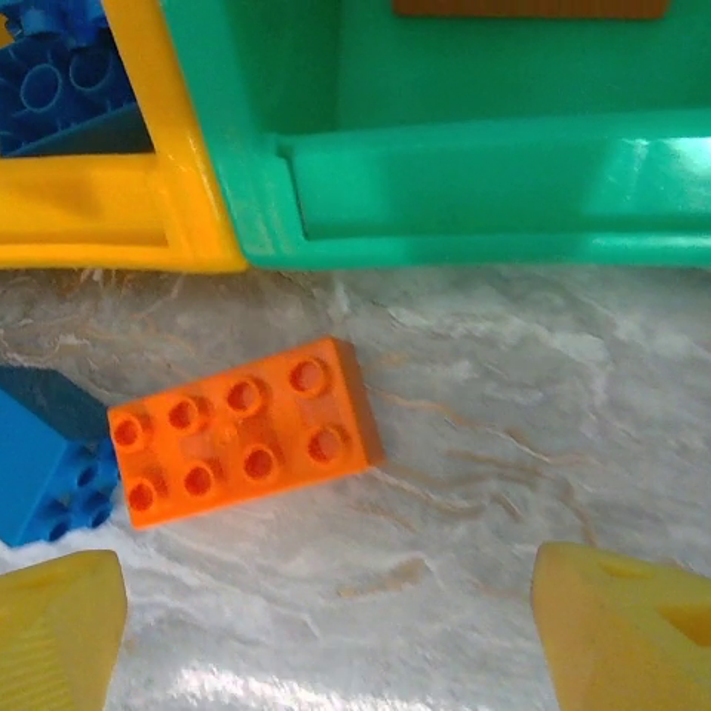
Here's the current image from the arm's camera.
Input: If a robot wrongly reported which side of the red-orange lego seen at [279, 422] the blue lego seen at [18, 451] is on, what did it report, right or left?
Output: Right.
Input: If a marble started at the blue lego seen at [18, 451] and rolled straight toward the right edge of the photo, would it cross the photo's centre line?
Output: Yes.
